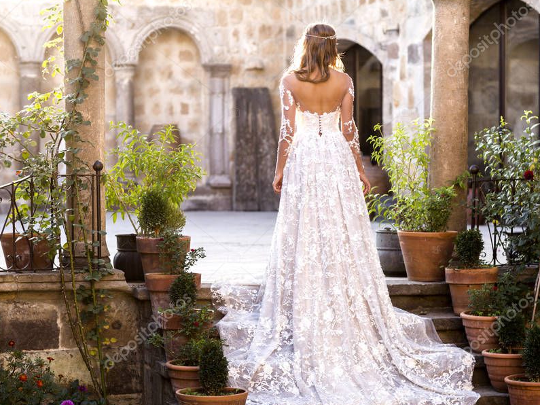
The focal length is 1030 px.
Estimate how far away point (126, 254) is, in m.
6.602
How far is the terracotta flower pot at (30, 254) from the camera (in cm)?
628.9
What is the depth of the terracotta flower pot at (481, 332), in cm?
605.5
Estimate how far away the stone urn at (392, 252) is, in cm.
719.9
